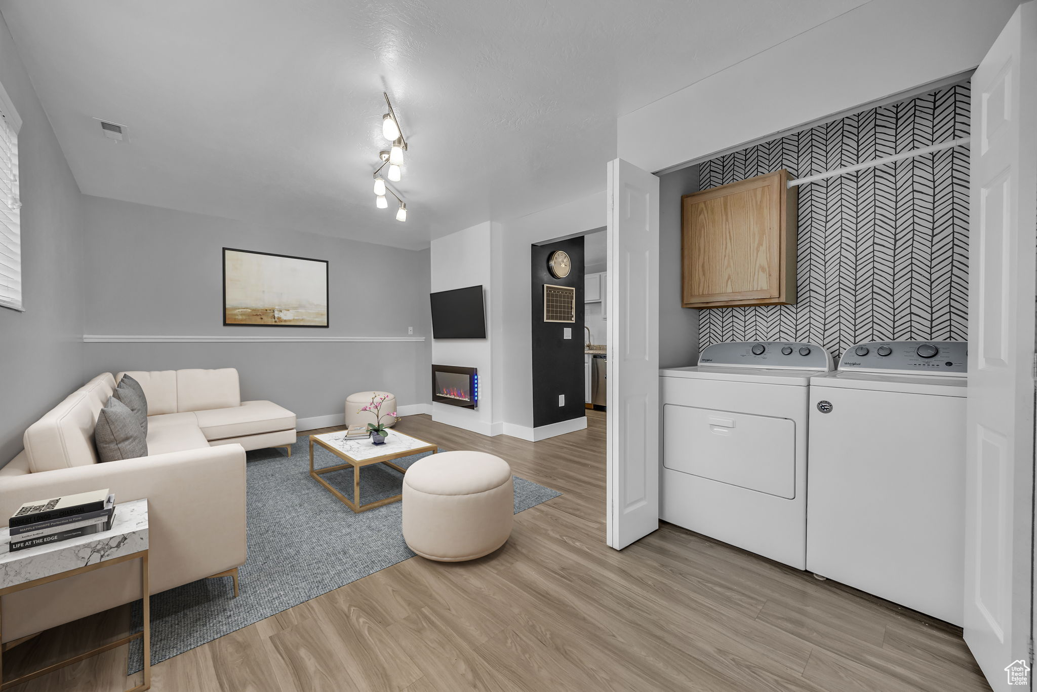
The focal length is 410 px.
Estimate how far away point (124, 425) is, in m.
1.867
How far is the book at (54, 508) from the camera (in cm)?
125.8
